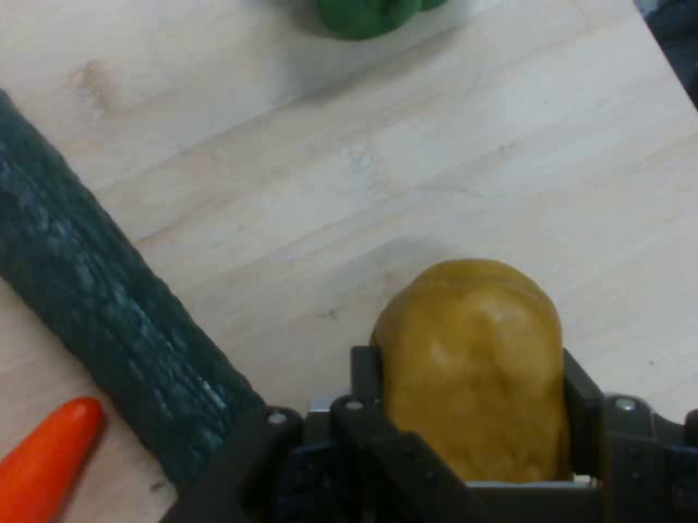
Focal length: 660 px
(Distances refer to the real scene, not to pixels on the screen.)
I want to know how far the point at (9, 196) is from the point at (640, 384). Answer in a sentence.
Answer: They're about 21.0 cm apart.
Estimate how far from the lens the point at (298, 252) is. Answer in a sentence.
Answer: The point at (298, 252) sits about 23.2 cm away.
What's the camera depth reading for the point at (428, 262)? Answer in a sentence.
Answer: That's 22.8 cm.
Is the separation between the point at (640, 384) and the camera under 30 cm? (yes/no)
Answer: Yes.
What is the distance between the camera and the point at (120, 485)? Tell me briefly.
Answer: About 22.5 cm from the camera.
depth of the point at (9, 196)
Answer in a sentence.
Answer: Its depth is about 20.4 cm.
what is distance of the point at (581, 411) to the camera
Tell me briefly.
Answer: 14.4 cm or so.
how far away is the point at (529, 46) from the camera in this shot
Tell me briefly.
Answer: 23.7 cm or so.
